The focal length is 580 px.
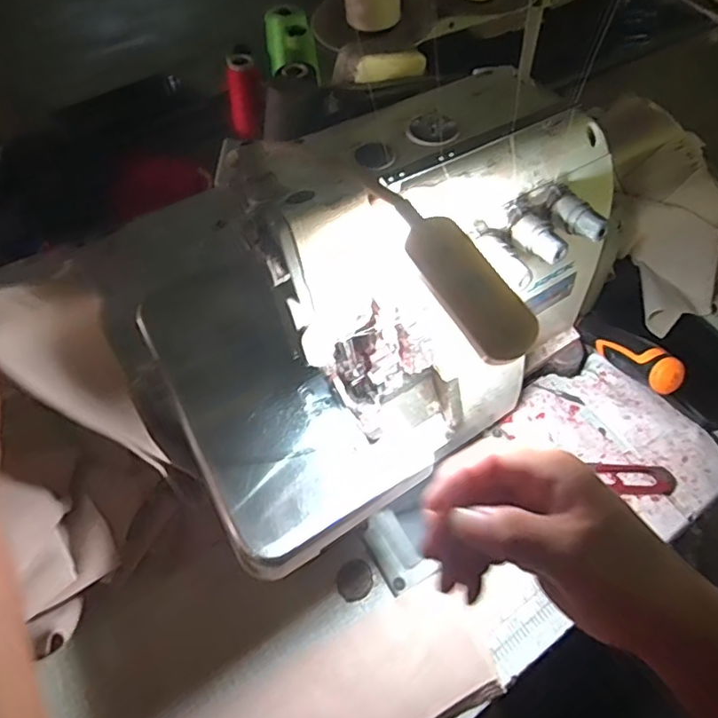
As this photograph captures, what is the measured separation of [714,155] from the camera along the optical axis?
6.018 ft

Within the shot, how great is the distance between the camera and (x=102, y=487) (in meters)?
0.416

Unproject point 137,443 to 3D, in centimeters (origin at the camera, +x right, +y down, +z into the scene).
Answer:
(-13.1, 4.6, 36.8)

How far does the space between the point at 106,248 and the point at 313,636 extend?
44.6 centimetres

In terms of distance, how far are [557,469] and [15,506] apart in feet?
1.075

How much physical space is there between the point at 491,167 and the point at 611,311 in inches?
10.20

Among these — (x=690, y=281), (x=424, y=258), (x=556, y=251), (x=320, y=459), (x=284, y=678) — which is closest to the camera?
(x=424, y=258)

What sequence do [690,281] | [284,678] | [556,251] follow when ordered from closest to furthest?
[556,251]
[284,678]
[690,281]

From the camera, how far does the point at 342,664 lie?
15.56 inches

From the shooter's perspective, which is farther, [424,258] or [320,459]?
[320,459]

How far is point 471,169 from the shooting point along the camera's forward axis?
0.314 meters

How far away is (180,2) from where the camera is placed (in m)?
2.281

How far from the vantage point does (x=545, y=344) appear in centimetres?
49.5

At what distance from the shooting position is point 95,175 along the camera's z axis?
1.080 meters

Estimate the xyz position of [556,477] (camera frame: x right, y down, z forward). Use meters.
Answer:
(0.089, 0.051, 0.265)

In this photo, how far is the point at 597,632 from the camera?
28.2cm

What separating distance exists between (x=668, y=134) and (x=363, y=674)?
50.1 cm

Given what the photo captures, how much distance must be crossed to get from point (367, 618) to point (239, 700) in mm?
87

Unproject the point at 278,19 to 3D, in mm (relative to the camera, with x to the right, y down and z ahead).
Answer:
(-144, -606, 947)

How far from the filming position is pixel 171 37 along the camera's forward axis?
7.154ft

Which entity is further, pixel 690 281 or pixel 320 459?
pixel 690 281

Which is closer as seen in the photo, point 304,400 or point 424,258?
point 424,258

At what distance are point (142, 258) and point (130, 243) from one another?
0.070 feet
